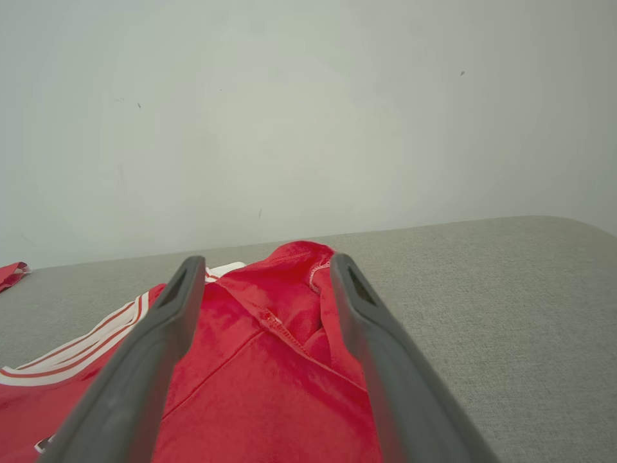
<question>Give me the depth of the spot at column 121, row 56.</question>
<answer>about 552 mm</answer>
<question>Give an estimate of the distance between the spot at column 450, row 264 and the spot at column 155, row 338.</question>
<answer>about 353 mm</answer>
<question>please estimate depth for the spot at column 598, row 144</question>
<answer>about 574 mm</answer>
<question>How much extra depth does the spot at column 592, row 19 have over the spot at column 155, row 338?</question>
<answer>about 440 mm</answer>
